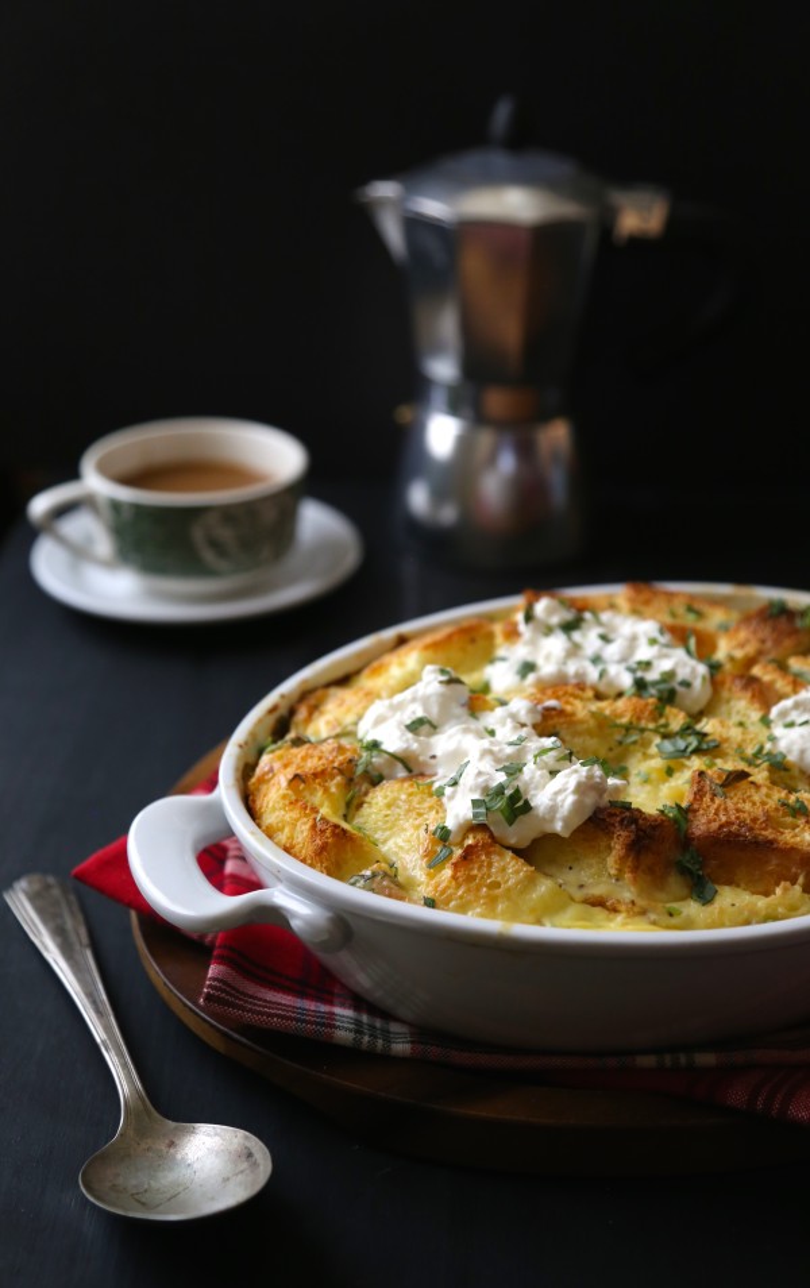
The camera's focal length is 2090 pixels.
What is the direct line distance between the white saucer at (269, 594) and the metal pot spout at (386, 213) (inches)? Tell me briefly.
Just about 6.8 inches.
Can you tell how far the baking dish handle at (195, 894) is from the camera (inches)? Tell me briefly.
About 25.5 inches from the camera.
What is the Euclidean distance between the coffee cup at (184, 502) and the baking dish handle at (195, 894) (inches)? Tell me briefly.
Roughly 10.7 inches.
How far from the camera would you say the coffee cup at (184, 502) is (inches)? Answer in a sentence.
The coffee cup at (184, 502) sits about 34.6 inches away.
